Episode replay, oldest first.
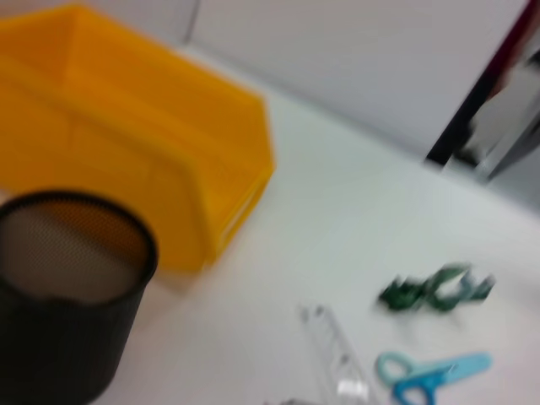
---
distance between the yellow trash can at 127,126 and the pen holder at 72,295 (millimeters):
111
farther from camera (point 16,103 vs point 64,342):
point 16,103
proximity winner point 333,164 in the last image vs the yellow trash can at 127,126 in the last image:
yellow trash can at 127,126 in the last image
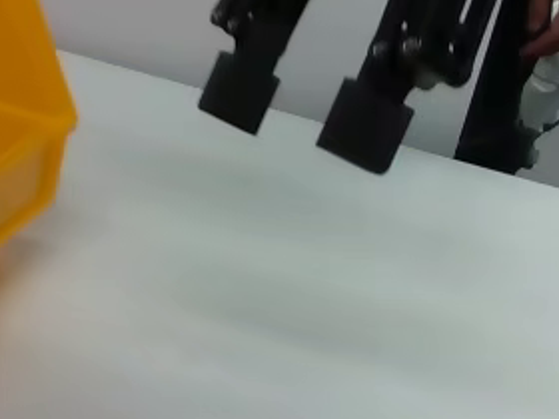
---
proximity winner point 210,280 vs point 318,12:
point 210,280
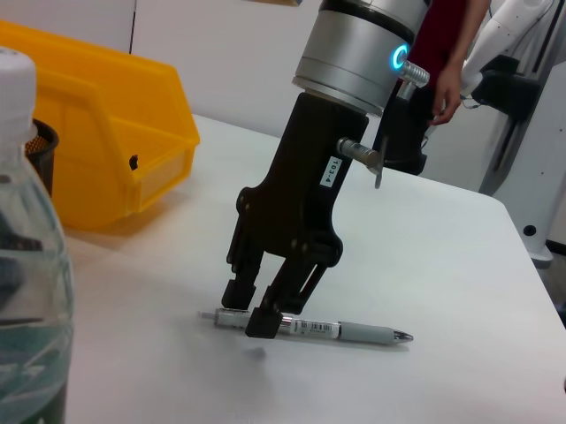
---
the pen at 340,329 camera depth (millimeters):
363
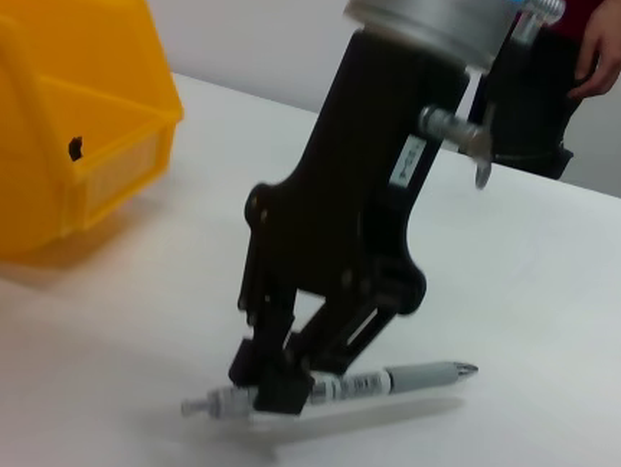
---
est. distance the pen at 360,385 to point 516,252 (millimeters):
265
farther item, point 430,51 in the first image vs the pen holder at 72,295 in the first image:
point 430,51 in the first image
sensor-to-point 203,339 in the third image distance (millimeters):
337
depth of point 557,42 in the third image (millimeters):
1787
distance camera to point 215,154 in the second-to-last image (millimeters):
678
